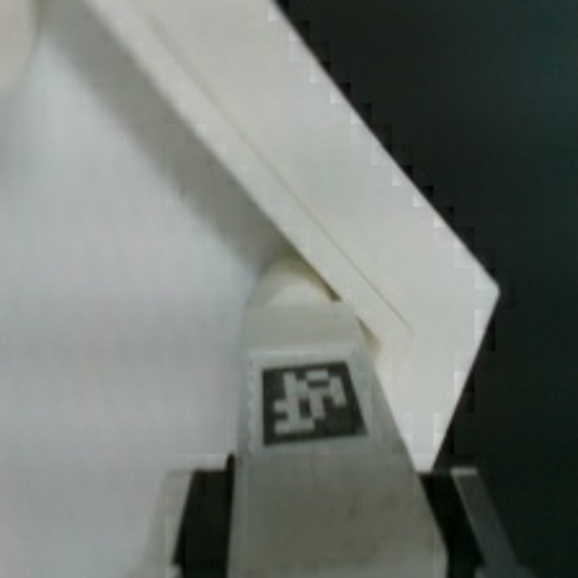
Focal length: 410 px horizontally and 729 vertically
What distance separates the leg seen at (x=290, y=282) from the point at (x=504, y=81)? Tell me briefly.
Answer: Just about 8.8 centimeters.
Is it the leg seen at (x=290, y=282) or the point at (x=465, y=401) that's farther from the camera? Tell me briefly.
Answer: the point at (x=465, y=401)
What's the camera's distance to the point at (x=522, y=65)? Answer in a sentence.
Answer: I'd say 14.6 centimeters.
